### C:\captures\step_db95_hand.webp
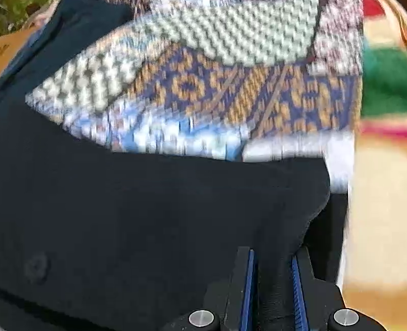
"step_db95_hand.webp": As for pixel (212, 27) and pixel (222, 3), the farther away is pixel (222, 3).
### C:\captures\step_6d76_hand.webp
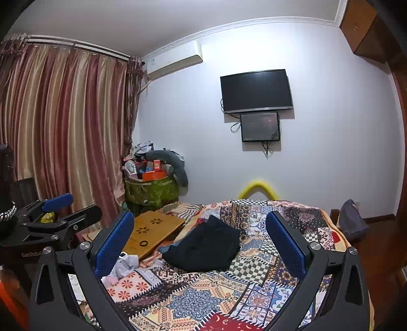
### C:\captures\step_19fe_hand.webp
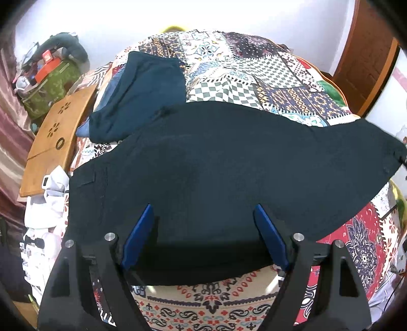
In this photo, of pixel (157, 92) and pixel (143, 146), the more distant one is pixel (157, 92).
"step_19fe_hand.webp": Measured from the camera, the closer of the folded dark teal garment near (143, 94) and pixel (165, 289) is pixel (165, 289).
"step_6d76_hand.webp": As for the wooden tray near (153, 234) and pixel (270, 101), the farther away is pixel (270, 101).
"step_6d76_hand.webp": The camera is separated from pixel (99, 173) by 155.4 centimetres.
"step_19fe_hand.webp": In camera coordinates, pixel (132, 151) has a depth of 21.6 centimetres.
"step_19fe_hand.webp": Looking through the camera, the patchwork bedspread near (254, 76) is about 36.1 centimetres away.
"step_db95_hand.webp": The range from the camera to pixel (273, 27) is 45.5 centimetres.
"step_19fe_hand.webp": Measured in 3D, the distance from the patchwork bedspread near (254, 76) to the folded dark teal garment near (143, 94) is 30.2 centimetres.
